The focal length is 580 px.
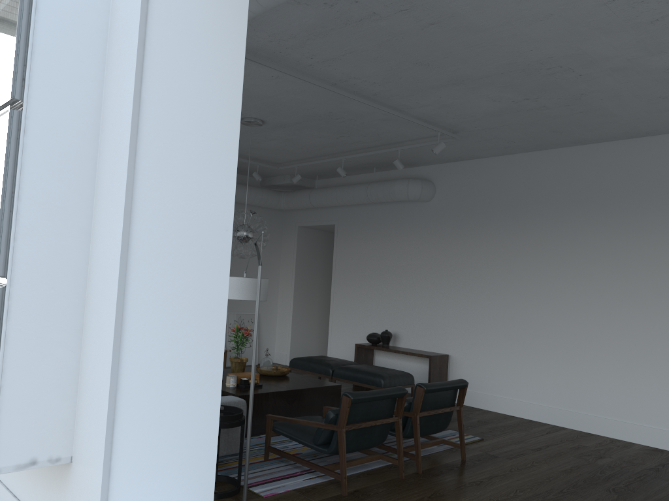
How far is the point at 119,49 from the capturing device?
2.66 metres

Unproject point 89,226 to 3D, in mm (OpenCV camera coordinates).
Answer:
(-1146, -114, 2706)

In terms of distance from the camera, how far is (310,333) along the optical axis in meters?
10.4

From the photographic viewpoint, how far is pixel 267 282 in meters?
5.29

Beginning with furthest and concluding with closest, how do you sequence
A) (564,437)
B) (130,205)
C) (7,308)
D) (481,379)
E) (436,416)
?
1. (481,379)
2. (564,437)
3. (436,416)
4. (7,308)
5. (130,205)

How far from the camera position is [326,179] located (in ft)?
32.0

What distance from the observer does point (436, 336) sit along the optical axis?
25.9ft

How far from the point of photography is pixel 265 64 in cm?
455

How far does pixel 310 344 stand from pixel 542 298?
15.5ft

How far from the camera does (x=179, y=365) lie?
1.74 metres

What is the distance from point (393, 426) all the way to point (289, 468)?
940 mm

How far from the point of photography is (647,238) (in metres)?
6.08

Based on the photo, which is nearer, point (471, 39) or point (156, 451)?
point (156, 451)

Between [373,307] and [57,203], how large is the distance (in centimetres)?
651

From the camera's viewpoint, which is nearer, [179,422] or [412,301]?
[179,422]

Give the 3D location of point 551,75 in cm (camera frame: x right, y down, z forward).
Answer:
(174, -140, 465)

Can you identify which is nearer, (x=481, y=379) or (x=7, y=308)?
(x=7, y=308)

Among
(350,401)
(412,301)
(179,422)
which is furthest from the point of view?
(412,301)

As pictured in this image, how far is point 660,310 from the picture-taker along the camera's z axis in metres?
5.94

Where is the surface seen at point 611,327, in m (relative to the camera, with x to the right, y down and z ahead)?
(2.99, 0.83, 6.27)

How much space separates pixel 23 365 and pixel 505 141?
5.66 meters

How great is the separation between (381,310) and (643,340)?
362 centimetres

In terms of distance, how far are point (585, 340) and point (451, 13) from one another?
4.26 metres
